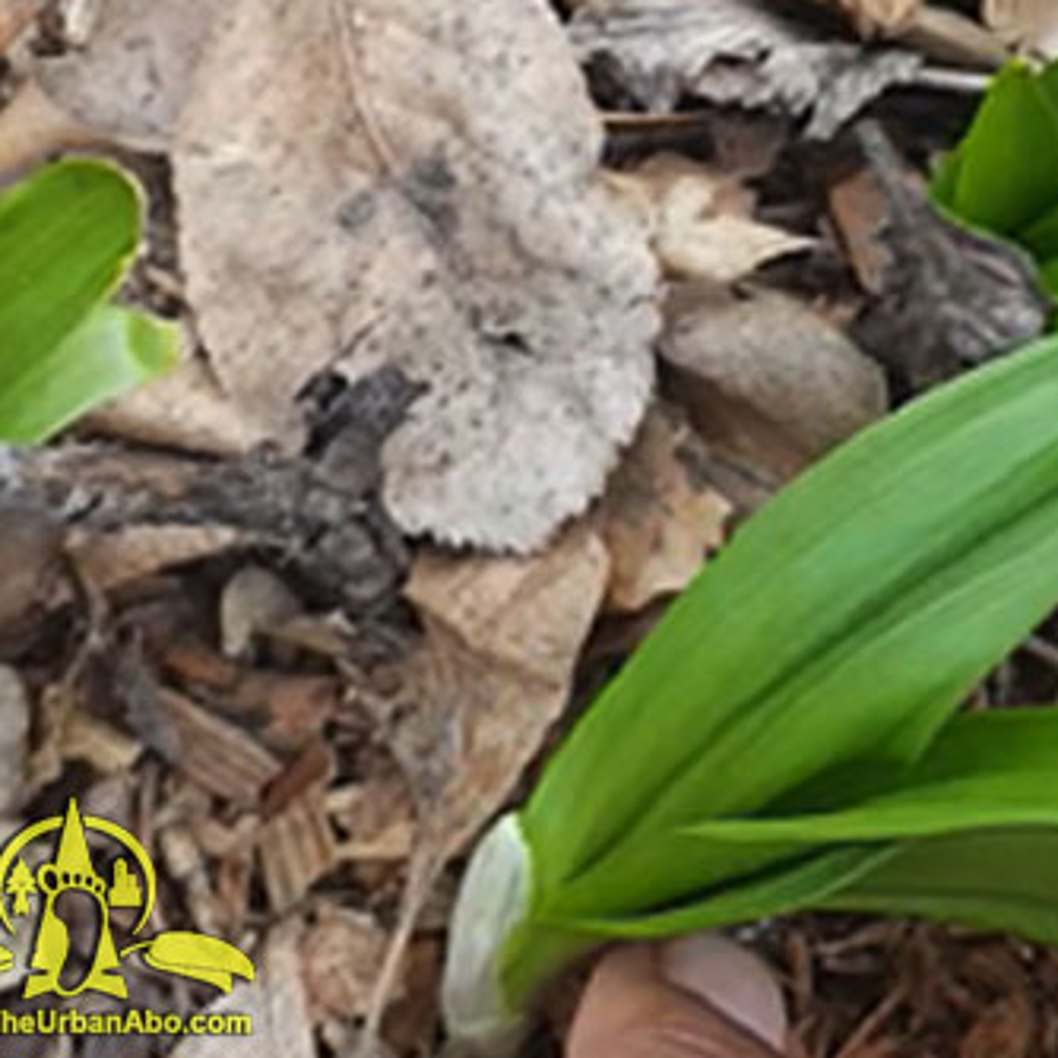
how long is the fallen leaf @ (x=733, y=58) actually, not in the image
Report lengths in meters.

0.026 m

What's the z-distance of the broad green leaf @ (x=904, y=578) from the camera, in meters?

0.250 m

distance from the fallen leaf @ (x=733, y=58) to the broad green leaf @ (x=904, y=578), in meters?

0.063 m

